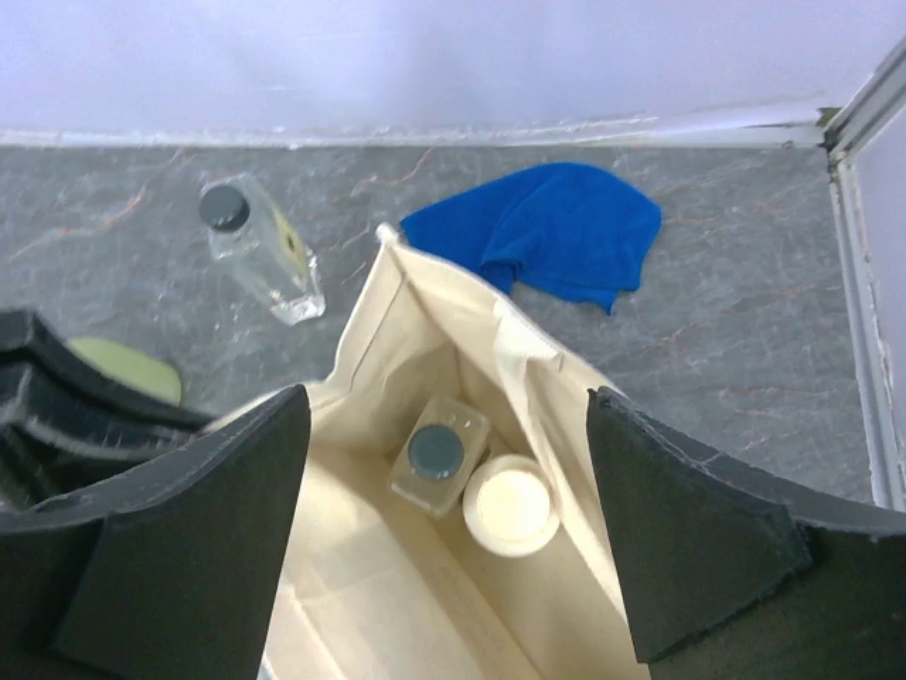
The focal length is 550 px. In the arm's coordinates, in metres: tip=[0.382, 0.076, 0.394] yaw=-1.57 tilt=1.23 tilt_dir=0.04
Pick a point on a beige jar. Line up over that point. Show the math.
Beige jar: pixel (510, 506)
Spot straight below the gripper: (485, 482)
Error right in the picture ≈ 0.016 m
Error up in the picture ≈ -0.016 m
Picture right, in the arm's axes = (cos(yaw), sin(yaw)) = (cos(-1.57), sin(-1.57)) = (0.001, -1.000)
Picture up, in the arm's axes = (-sin(yaw), cos(yaw)) = (1.000, 0.001)
Move = error right * picture right + error up * picture up = 0.016 * (0.001, -1.000) + (-0.016) * (1.000, 0.001) = (-0.016, -0.016) m
Goal = tip + move = (0.382, 0.076) + (-0.016, -0.016) = (0.366, 0.060) m
Distance to move = sqrt((-0.016)^2 + (-0.016)^2) = 0.023 m
Lined up before moving (within 0.02 m)? 0.023 >= 0.02, so no
